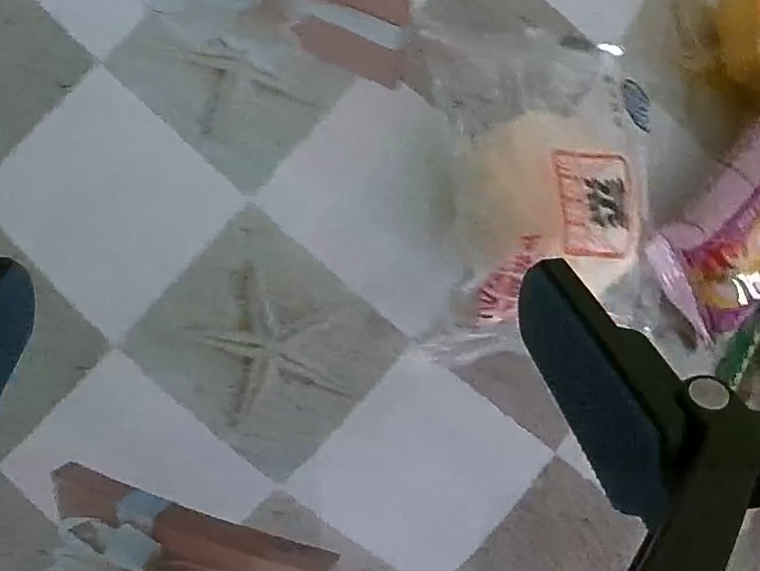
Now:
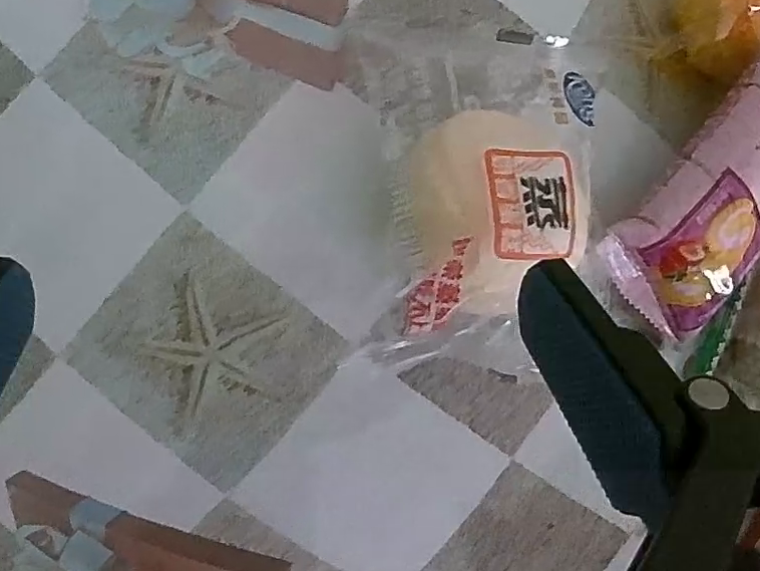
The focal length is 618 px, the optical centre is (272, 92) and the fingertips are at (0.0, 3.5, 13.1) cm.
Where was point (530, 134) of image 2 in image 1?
[592, 137]
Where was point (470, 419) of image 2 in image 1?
[518, 414]
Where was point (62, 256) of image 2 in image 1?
[120, 245]
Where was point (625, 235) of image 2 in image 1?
[671, 237]
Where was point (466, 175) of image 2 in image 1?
[533, 174]
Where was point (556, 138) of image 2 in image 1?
[615, 142]
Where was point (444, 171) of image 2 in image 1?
[511, 169]
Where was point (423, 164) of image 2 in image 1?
[490, 162]
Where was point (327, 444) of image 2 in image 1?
[381, 436]
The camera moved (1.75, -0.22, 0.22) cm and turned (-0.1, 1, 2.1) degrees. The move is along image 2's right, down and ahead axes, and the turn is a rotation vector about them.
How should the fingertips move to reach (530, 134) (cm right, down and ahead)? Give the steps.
Same point in image 1: (592, 137)
Lens distortion: too large to triangulate
Depth by eye ≈ 15.3 cm
Right of the camera ≈ 6.8 cm
Down from the camera ≈ 1.1 cm
Offset = (right, down, depth) - fingertips = (6.8, 1.1, 15.3) - (0.0, 3.5, 13.1) = (6.8, -2.4, 2.2) cm
Between the fingers? no
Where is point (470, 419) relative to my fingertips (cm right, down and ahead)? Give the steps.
Same point in image 1: (518, 414)
Lens distortion: too large to triangulate
Depth by eye ≈ 16.5 cm
Right of the camera ≈ 6.2 cm
Down from the camera ≈ 10.1 cm
Offset = (right, down, depth) - fingertips = (6.2, 10.1, 16.5) - (0.0, 3.5, 13.1) = (6.2, 6.6, 3.4) cm
Between the fingers? no
